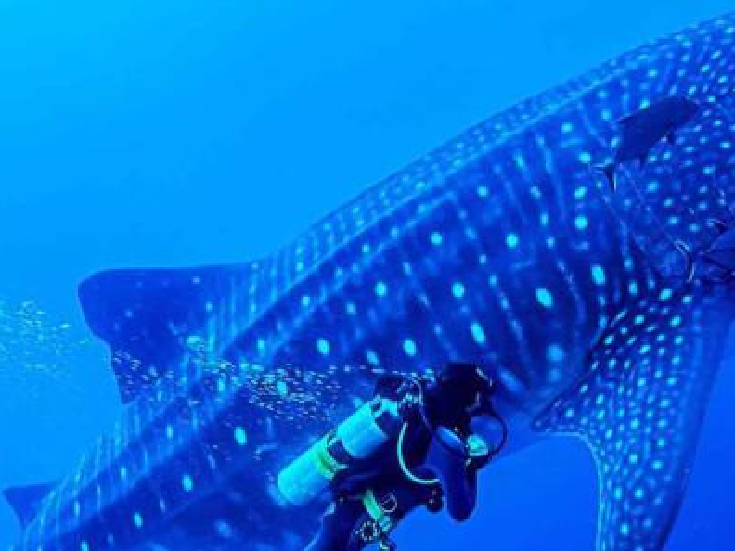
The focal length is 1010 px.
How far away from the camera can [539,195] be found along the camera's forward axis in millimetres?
4509

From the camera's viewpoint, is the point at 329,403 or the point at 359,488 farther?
the point at 329,403

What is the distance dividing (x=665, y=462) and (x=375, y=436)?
113 centimetres

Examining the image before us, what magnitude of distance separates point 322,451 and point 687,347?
1571mm

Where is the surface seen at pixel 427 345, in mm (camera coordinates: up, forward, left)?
(-318, 4579, -272)

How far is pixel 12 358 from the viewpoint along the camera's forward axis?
3963 centimetres

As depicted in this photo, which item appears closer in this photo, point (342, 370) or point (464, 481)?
point (464, 481)

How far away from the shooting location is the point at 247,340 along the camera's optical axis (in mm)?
4940

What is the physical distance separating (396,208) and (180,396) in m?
1.47

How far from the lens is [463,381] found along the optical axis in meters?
4.09

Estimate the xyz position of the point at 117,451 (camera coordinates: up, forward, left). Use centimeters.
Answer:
(-94, 543, 134)

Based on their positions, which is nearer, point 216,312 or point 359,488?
point 359,488

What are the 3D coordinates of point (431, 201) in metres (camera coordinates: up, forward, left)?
(0.34, 4.67, -0.29)

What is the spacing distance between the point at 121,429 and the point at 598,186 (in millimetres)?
2841

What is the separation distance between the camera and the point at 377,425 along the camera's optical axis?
4.02m

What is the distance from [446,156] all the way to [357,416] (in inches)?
59.6

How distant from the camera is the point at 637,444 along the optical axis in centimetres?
404

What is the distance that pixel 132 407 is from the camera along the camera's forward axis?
5466 millimetres

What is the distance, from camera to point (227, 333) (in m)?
5.08

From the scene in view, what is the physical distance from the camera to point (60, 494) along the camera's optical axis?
5.79 m

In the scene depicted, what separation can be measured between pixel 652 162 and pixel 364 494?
6.11 ft
